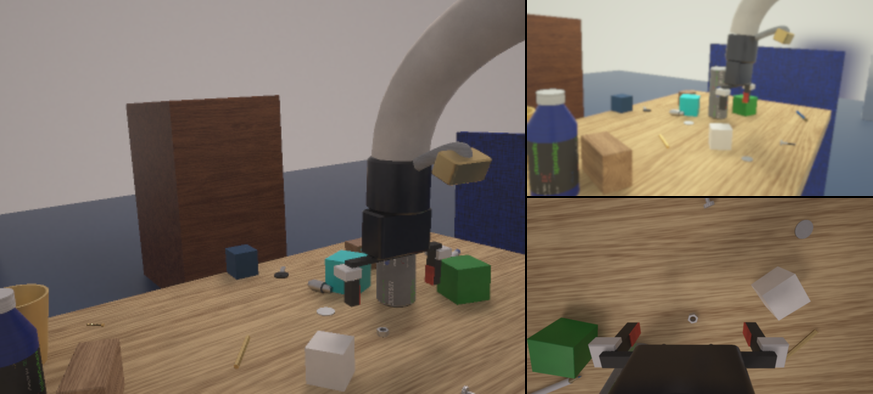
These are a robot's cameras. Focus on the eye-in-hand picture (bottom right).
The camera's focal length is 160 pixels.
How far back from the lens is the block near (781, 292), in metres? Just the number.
0.177
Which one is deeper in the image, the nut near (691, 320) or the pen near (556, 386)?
pen
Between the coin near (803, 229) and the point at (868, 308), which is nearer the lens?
coin near (803, 229)
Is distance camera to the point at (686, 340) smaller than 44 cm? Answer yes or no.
yes
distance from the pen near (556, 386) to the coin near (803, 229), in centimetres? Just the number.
42.9
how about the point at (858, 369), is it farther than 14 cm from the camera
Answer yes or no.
yes
